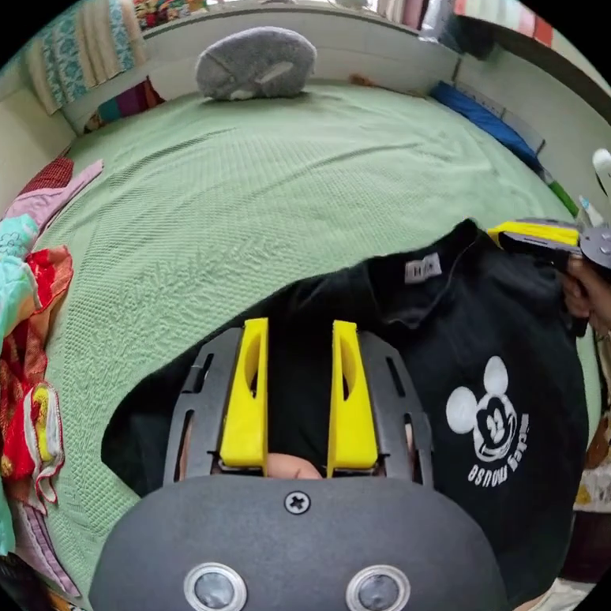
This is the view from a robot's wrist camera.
- Tell me how far into the scene point (x=420, y=315) sits, measured from the camera. Give it in millimetres. Format: JSON
- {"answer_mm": 249}
- depth of point (x=474, y=473)
Give it in millimetres. Format: JSON
- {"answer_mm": 178}
- Which is closer to the camera if you compare point (x=185, y=164) and point (x=482, y=431)? Format: JSON
- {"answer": "point (x=482, y=431)"}
- From the camera, how far is point (x=486, y=312)? Give it in millimetres. Format: JSON
- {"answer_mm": 269}
- Please tell me the depth of point (x=424, y=292) as seen from the camera. Give it in millimetres. Format: JSON
- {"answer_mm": 263}
